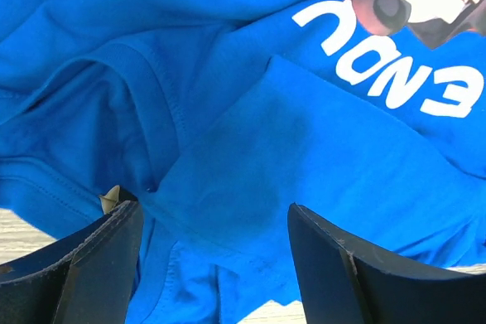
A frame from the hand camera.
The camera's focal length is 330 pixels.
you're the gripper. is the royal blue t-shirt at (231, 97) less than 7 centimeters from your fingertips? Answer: yes
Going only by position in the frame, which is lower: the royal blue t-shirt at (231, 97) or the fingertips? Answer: the fingertips
